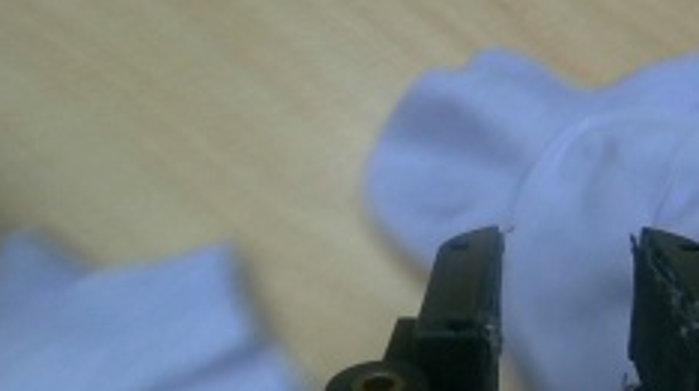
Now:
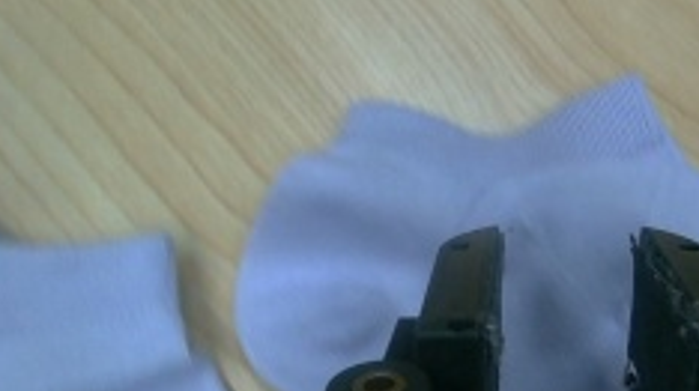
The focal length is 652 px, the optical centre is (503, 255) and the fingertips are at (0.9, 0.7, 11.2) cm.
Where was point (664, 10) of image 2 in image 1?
[607, 26]
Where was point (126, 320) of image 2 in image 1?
[201, 319]
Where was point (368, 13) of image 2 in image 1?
[363, 58]
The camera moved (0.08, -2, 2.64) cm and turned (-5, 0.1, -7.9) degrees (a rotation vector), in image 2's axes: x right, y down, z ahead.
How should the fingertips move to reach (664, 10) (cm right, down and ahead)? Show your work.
Same point in image 1: (607, 26)
Lens distortion: small
With the camera's turn undone = (607, 26) rotated by (5, -0.1, 7.9) degrees = (645, -23)
Shift in y = -23 - 10 = -33 px
Pixels from centre = -23 - 255 = -278 px
Depth = (focal length × move down - pixels from centre × move ahead) / shift = (652 × (-2) - (-278) × 2.64) / (-33) = (-1304 - (-733.92)) / (-33) = -570.08 / (-33) = 17.3 cm
Right of the camera = (x - centre x) × depth / focal length = (664 - 503) × 17.3 / 652 = 4.3 cm
Down from the camera = (y - centre y) × depth / focal length = (10 - 255) × 17.3 / 652 = -6.5 cm
Offset = (right, down, depth) - fingertips = (4.3, -6.5, 17.3) - (0.9, 0.7, 11.2) = (3.4, -7.2, 6.1) cm
Between the fingers? no
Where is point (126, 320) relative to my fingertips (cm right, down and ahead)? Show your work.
Same point in image 1: (201, 319)
Lens distortion: small
With the camera's turn undone = (201, 319) rotated by (5, -0.1, 7.9) degrees = (198, 220)
Shift in y = 220 - 320 = -100 px
Pixels from centre = 220 - 255 = -35 px
Depth = (focal length × move down - pixels from centre × move ahead) / shift = (652 × (-2) - (-35) × 2.64) / (-100) = (-1304 - (-92.4)) / (-100) = -1211.6 / (-100) = 12.1 cm
Right of the camera = (x - centre x) × depth / focal length = (126 - 503) × 12.1 / 652 = -7.0 cm
Down from the camera = (y - centre y) × depth / focal length = (320 - 255) × 12.1 / 652 = 1.2 cm
Offset = (right, down, depth) - fingertips = (-7.0, 1.2, 12.1) - (0.9, 0.7, 11.2) = (-7.9, 0.5, 0.9) cm
Between the fingers? no
